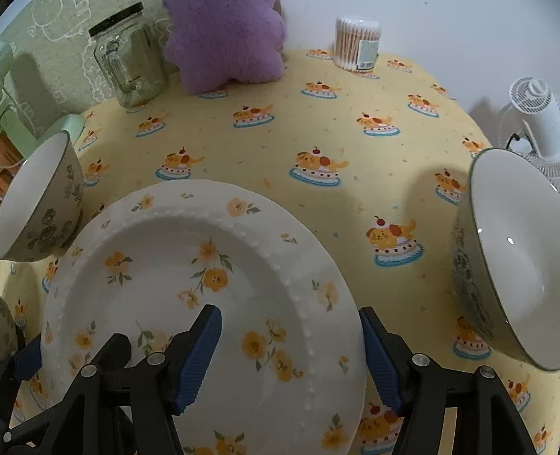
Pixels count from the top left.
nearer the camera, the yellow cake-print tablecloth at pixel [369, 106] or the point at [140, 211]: The point at [140, 211]
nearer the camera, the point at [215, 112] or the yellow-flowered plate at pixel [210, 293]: The yellow-flowered plate at pixel [210, 293]
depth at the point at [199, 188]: 14.0 cm
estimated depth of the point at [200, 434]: 9.4 cm
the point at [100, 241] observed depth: 12.5 cm
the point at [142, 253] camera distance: 13.4 cm
